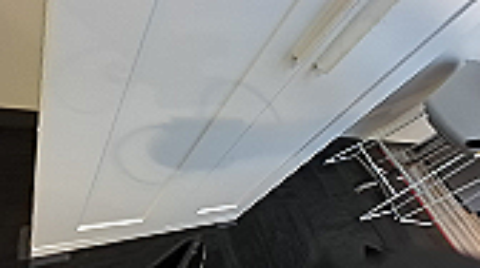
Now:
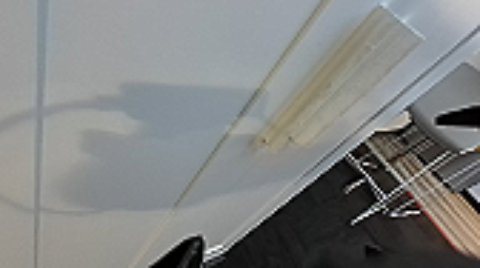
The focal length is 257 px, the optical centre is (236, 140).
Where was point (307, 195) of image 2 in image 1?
[319, 186]
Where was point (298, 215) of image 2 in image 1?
[308, 202]
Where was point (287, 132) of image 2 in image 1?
[313, 45]
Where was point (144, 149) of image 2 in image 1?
[210, 33]
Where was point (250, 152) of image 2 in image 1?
[280, 72]
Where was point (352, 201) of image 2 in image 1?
[363, 200]
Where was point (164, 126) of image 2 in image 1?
[228, 14]
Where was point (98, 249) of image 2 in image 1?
[149, 146]
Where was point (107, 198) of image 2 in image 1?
[173, 79]
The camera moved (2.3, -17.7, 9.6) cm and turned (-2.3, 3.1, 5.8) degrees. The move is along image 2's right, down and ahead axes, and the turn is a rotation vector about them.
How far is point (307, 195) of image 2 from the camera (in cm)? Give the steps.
Match in image 1: (319, 186)
Lens distortion: small
Corrected for the turn = (319, 186) rotated by (2.3, -3.1, -5.8) degrees = (307, 167)
Parallax in y = 167 − 195 = -28 px
Pixels from centre = 167 − 140 = 27 px
Depth = (focal length × move down − pixels from centre × move ahead) ÷ parallax = (257 × (-17.7) − 27 × 9.6) ÷ (-28) = (-4548.9 − 259.2) ÷ (-28) = -4808.1 ÷ (-28) = 171.7 cm
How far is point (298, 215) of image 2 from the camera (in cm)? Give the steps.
Match in image 1: (308, 202)
Lens distortion: small
Corrected for the turn = (308, 202) rotated by (2.3, -3.1, -5.8) degrees = (298, 184)
Parallax in y = 184 − 215 = -31 px
Pixels from centre = 184 − 140 = 44 px
Depth = (focal length × move down − pixels from centre × move ahead) ÷ parallax = (257 × (-17.7) − 44 × 9.6) ÷ (-31) = (-4548.9 − 422.4) ÷ (-31) = -4971.3 ÷ (-31) = 160.4 cm
